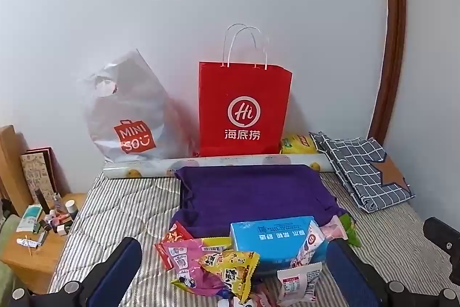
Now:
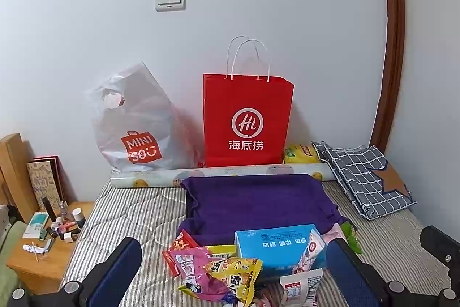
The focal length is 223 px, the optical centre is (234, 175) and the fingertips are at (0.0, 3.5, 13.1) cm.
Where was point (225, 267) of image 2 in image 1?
[220, 260]
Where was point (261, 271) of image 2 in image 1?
[258, 265]
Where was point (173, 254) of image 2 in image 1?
[166, 246]
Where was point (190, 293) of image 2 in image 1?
[184, 287]
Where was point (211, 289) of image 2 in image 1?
[205, 283]
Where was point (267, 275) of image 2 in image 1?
[265, 269]
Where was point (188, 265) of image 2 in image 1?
[181, 258]
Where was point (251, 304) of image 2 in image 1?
[247, 300]
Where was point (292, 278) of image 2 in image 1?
[290, 273]
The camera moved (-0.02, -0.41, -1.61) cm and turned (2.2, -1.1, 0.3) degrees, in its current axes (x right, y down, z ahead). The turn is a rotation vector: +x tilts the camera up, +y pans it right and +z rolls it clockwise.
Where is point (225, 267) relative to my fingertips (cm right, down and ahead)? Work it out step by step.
In image 1: (220, 260)
Lens distortion: small
Without the rotation = (220, 260) rotated by (-2.2, 1.1, -0.3) degrees = (225, 270)
Parallax in y = 270 - 267 = 3 px, too small to triangulate
Depth by eye ~ 27.3 cm
Right of the camera ~ -1.1 cm
Down from the camera ~ 11.9 cm
From the fingertips = (right, down, depth) - fingertips = (-1.1, 11.9, 27.3) - (0.0, 3.5, 13.1) = (-1.1, 8.4, 14.2) cm
If I closed now, would that point be between the fingertips? no
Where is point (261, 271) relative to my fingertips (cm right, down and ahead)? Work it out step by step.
In image 1: (258, 265)
Lens distortion: small
Without the rotation = (258, 265) rotated by (-2.2, 1.1, -0.3) degrees = (263, 275)
Parallax in y = 275 - 271 = 4 px, too small to triangulate
Depth by eye ~ 31.7 cm
Right of the camera ~ 4.2 cm
Down from the camera ~ 14.7 cm
From the fingertips = (right, down, depth) - fingertips = (4.2, 14.7, 31.7) - (0.0, 3.5, 13.1) = (4.2, 11.2, 18.6) cm
If I closed now, would that point be between the fingertips? no
